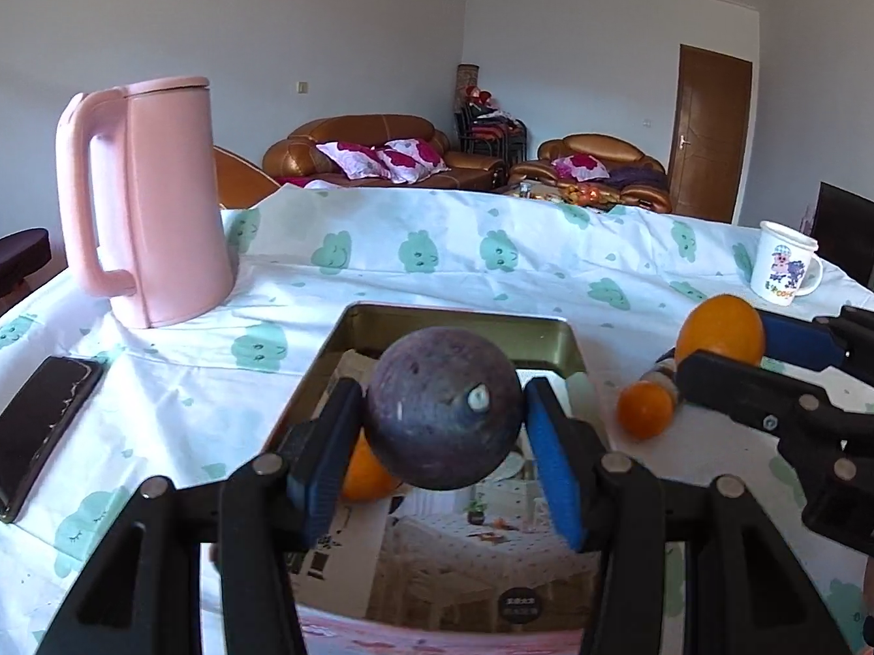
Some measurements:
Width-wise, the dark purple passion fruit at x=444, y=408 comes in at 4 centimeters.
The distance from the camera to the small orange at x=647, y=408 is 21 centimeters.
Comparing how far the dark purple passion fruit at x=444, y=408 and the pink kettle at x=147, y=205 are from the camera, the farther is the pink kettle.
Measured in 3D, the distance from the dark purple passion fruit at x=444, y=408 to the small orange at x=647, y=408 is 17 centimeters.
